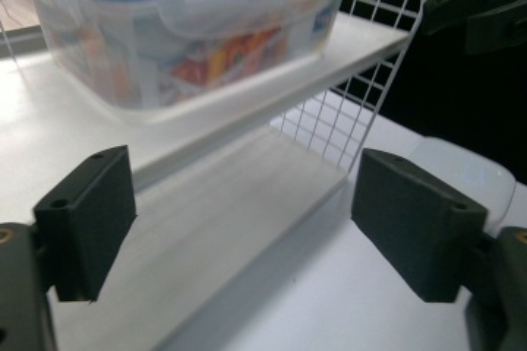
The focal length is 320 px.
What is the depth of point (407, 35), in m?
0.307
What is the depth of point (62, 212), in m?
0.069
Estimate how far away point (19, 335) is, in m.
0.047
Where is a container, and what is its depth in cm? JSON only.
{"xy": [154, 51], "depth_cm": 14.5}
